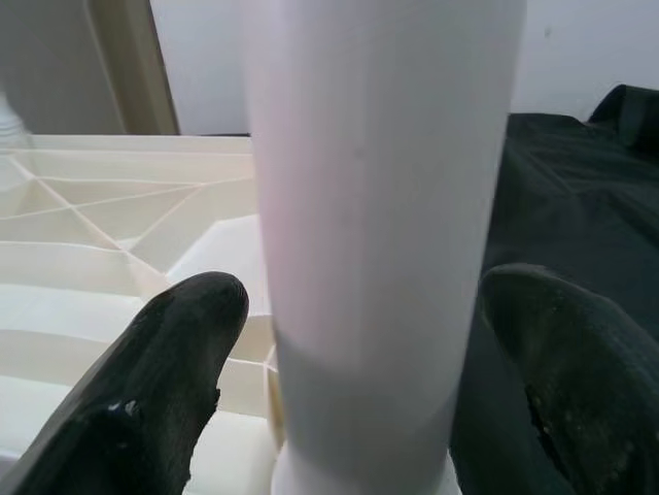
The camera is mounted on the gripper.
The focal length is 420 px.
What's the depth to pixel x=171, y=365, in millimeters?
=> 66 mm
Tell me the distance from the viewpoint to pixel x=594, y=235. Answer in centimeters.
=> 24.0 cm
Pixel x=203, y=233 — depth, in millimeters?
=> 304 mm
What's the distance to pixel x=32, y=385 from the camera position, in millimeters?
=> 172 mm
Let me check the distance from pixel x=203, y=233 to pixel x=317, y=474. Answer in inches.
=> 9.7 in
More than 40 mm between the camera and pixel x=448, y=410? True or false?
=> true
